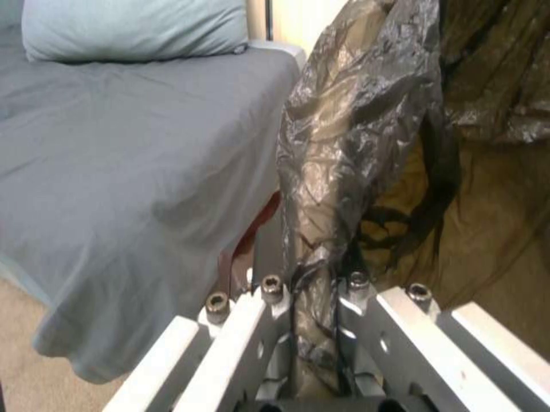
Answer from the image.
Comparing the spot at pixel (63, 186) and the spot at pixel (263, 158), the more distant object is the spot at pixel (263, 158).
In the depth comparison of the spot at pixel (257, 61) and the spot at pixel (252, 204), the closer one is the spot at pixel (252, 204).
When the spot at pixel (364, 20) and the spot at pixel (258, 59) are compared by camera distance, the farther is the spot at pixel (258, 59).
